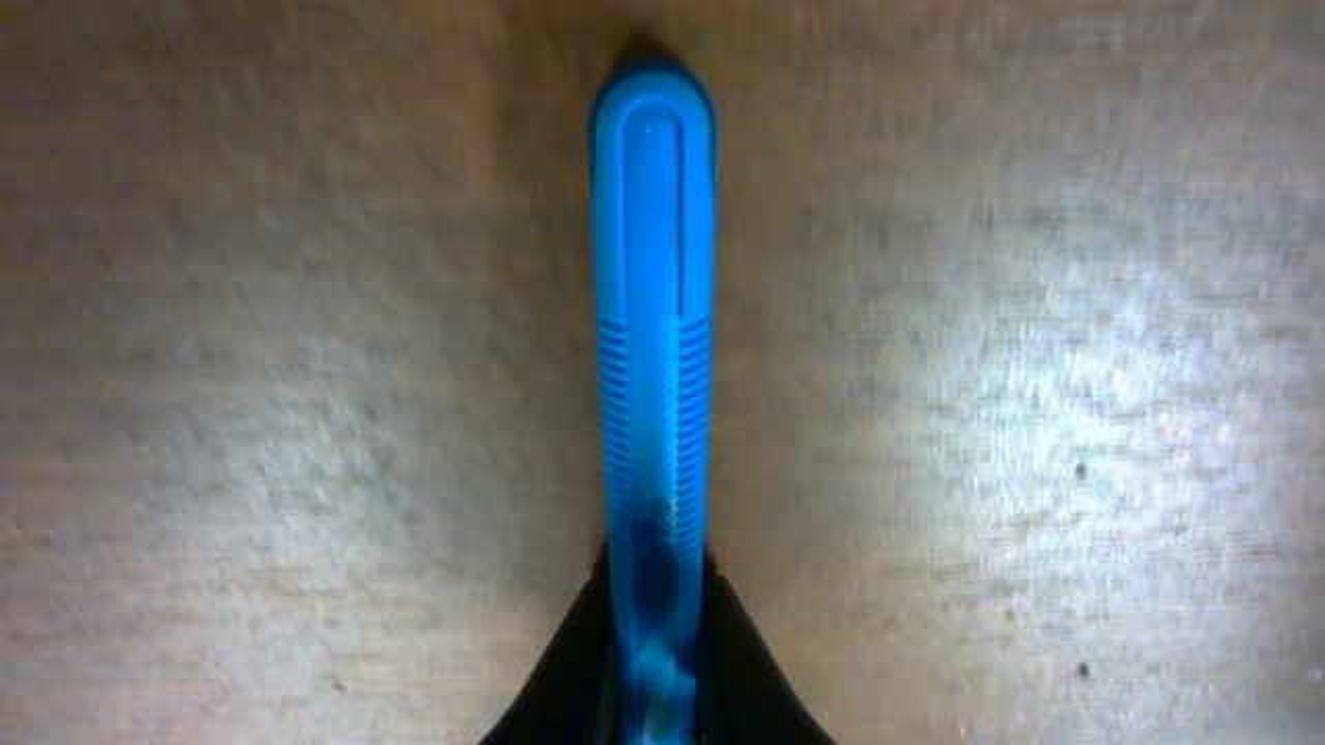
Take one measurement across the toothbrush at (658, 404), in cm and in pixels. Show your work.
Actual span ≈ 1.1 cm
Edge pixels: (601, 404), (707, 404)
Span in pixels = 707 - 601 = 106 px
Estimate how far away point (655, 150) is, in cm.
5.6
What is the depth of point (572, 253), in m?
0.068
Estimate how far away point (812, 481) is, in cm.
8.6
